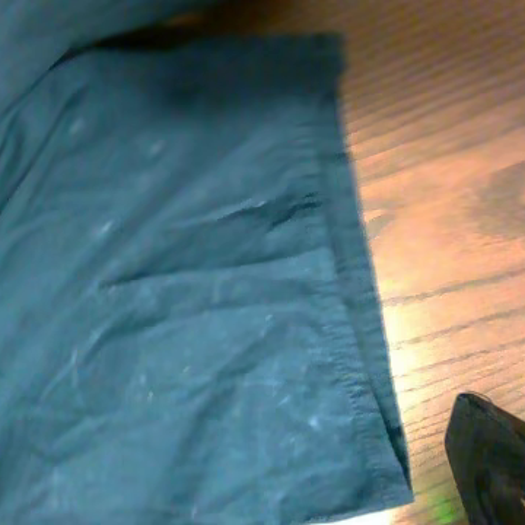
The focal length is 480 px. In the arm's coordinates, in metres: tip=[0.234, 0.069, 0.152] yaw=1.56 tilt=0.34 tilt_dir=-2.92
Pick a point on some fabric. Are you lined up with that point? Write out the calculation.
Fabric: at (57, 232)
Going straight down, the gripper lands at: (239, 296)
Error right in the picture ≈ -0.100 m
Error up in the picture ≈ 0.033 m
Picture right, in the arm's axes = (cos(yaw), sin(yaw)) = (cos(1.56), sin(1.56)) = (0.011, 1.000)
Picture up, in the arm's axes = (-sin(yaw), cos(yaw)) = (-1.000, 0.011)
Move = error right · picture right + error up · picture up = -0.100 · (0.011, 1.000) + 0.033 · (-1.000, 0.011) = (-0.034, -0.100) m
New position = tip + move = (0.234, 0.069) + (-0.034, -0.100) = (0.200, -0.031) m
Length of the move = √((-0.034)² + (-0.100)²) = 0.106 m
Lined up (within 0.02 m)? 0.106 ≥ 0.02, so no
